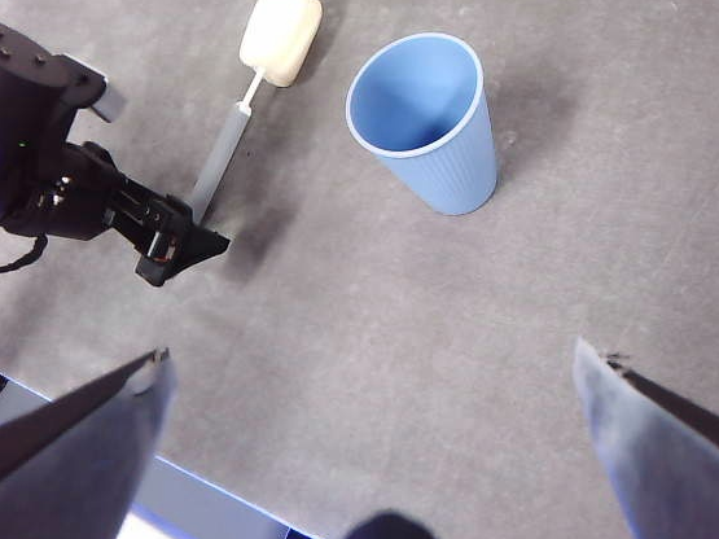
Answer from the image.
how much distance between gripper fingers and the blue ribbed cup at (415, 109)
Estimated at 29.1 cm.
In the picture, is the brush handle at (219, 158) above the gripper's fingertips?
Yes.
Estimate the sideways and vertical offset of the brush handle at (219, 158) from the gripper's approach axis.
Go 13.8 cm left and 3.6 cm down.
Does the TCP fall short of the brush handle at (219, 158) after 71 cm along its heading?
No.
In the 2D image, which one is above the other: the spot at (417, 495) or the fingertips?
The fingertips appear above the spot at (417, 495) in the 2D image.
